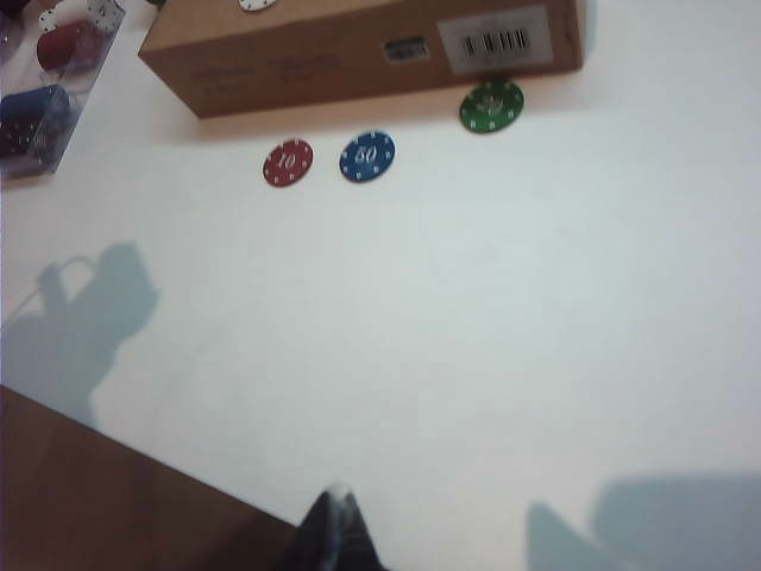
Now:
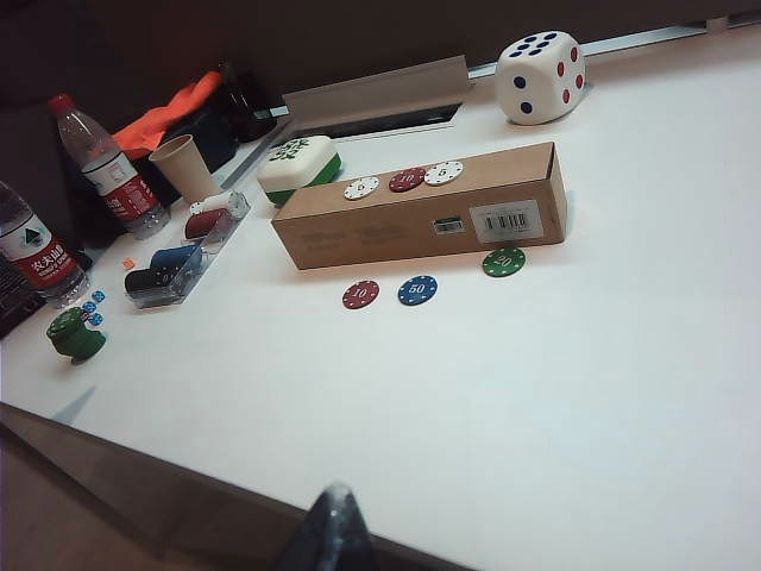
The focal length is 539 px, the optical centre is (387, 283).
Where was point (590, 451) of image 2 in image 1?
[625, 437]
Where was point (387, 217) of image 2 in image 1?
[310, 40]
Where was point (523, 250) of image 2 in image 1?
[520, 85]
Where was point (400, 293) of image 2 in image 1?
[342, 161]
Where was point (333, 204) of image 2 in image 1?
[225, 20]
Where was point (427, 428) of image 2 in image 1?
[393, 388]
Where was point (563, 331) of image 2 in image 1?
[582, 231]
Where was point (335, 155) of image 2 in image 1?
out of view
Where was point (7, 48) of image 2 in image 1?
out of view
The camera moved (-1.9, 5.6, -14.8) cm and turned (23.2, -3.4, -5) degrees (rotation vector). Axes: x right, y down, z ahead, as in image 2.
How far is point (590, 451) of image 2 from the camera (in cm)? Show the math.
In image 1: (625, 437)
Lens distortion: small
With the camera's turn undone = (625, 437) rotated by (-23.2, 3.4, 5) degrees = (702, 764)
Parallax in y = 764 − 451 = 313 px
Pixels from centre = 764 − 283 = 481 px
Depth = (focal length × move down − pixels from centre × move ahead) ÷ parallax = (539 × 5.6 − 481 × (-14.8)) ÷ 313 = (3018.4 − (-7118.8)) ÷ 313 = 10137.2 ÷ 313 = 32.4 cm
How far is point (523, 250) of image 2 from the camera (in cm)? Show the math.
In image 1: (520, 85)
Lens distortion: small
With the camera's turn undone = (520, 85) rotated by (-23.2, 3.4, 5) degrees = (553, 323)
Parallax in y = 323 − 250 = 73 px
Pixels from centre = 323 − 283 = 40 px
Depth = (focal length × move down − pixels from centre × move ahead) ÷ parallax = (539 × 5.6 − 40 × (-14.8)) ÷ 73 = (3018.4 − (-592)) ÷ 73 = 3610.4 ÷ 73 = 49.5 cm
